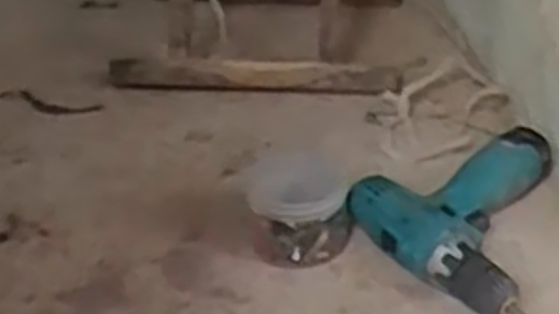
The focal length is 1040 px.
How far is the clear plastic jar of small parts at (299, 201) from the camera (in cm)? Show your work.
Opposite edges: (300, 149), (300, 267)
Physical size ≈ 10.1 cm
Size in the image = 267 − 149 = 118 px
Depth = focal length × physical size / size in the image = 1040 × 10.1 / 118 = 89.0 cm
